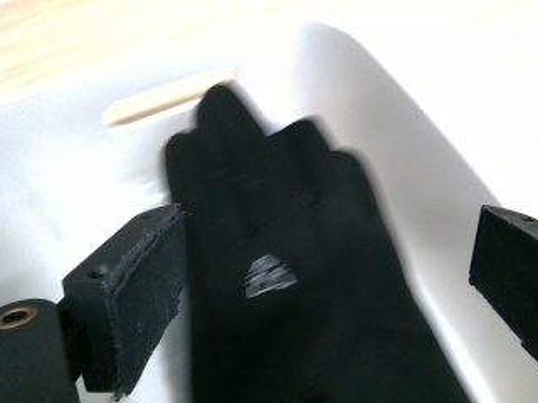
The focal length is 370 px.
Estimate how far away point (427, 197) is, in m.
0.211
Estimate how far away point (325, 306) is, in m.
0.211
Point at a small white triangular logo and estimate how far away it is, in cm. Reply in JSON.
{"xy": [269, 276], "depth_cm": 21.6}
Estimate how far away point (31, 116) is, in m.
0.174
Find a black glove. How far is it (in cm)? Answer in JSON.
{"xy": [311, 331], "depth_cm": 20.5}
